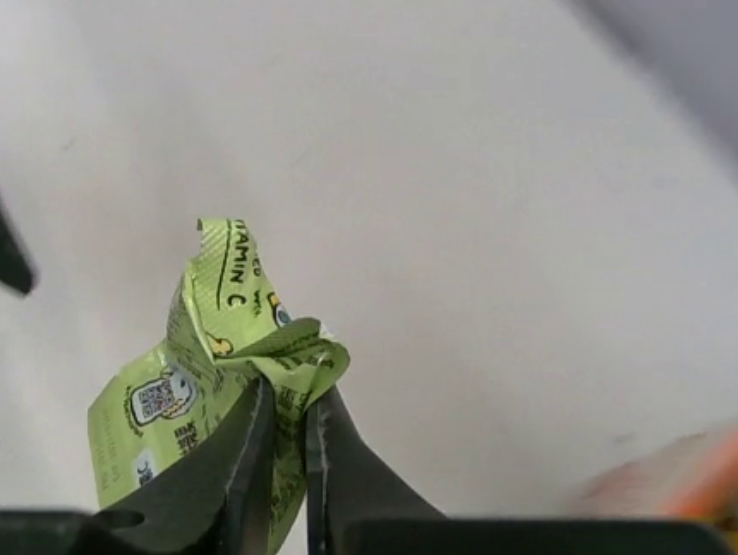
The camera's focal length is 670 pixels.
- Verify: the packet located at (199, 387) has smaller depth from the camera than the spot at pixel (174, 492). Yes or no?
- no
- How far does the camera sit from the spot at pixel (634, 231)? In millimetres, please.
- Somewhere near 553 mm.
- How far off is the spot at pixel (524, 232) from whoever took this picture? In millimetres, please.
- The spot at pixel (524, 232) sits about 554 mm away.
- Depth reading at the spot at pixel (201, 409)? In millimetres, please.
- Roughly 175 mm from the viewpoint.
- From where this photo was taken, how far away is the spot at pixel (646, 320)? In millimetres, please.
- 519 mm from the camera.
